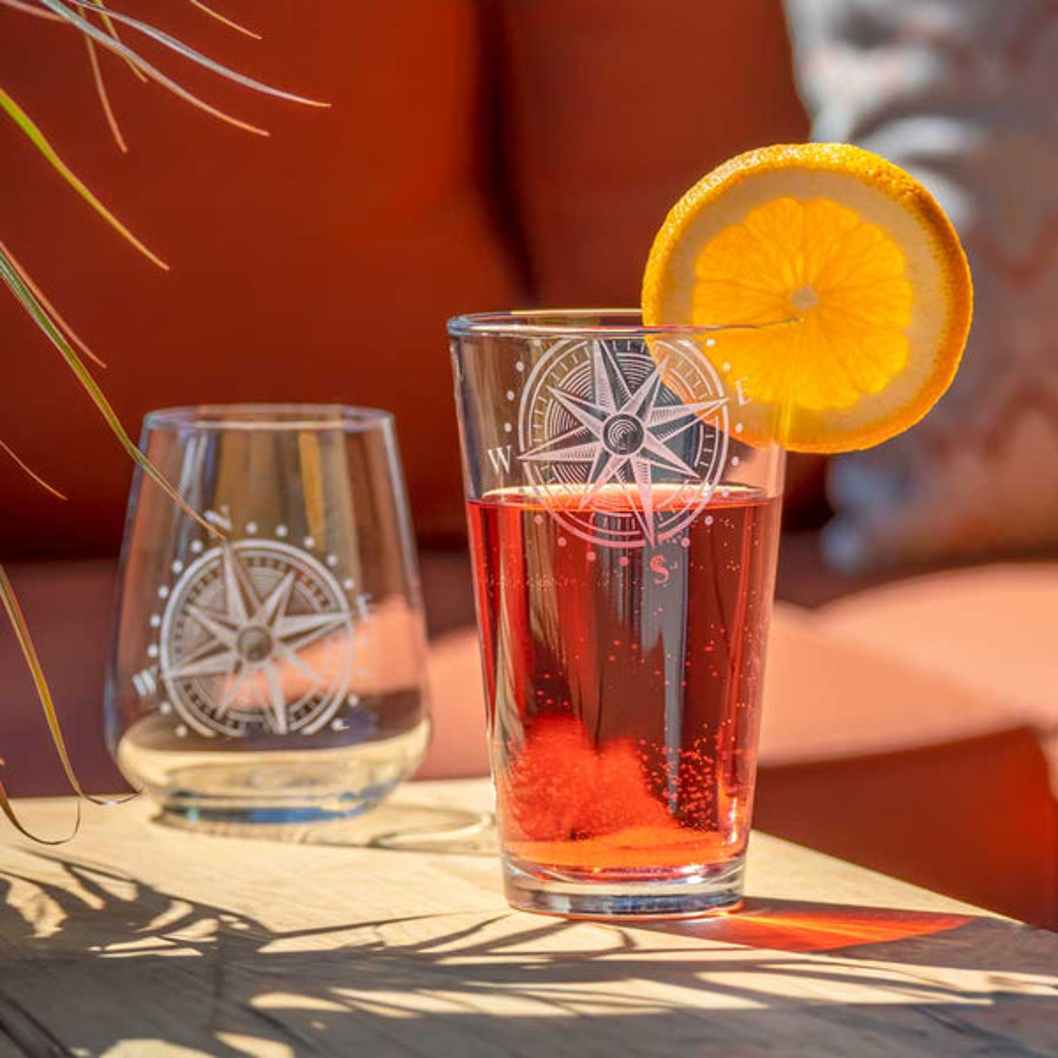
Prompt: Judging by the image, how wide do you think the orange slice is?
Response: 78 mm.

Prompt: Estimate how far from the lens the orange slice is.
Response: 677 mm.

